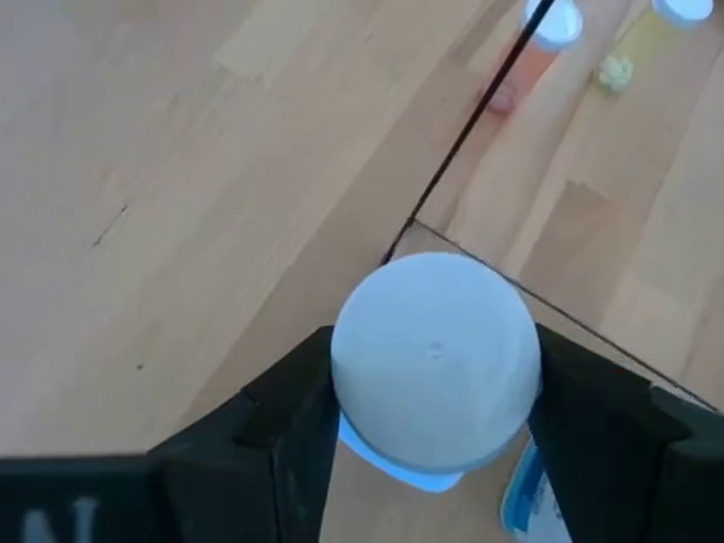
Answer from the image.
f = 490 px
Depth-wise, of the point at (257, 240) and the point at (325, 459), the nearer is the point at (325, 459).
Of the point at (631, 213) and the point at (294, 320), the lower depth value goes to the point at (294, 320).
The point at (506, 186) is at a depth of 9.6 inches.
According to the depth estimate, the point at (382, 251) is 8.9 inches from the camera.
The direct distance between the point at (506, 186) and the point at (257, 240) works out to 5.0 inches.
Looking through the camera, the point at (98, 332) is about 7.9 inches away.
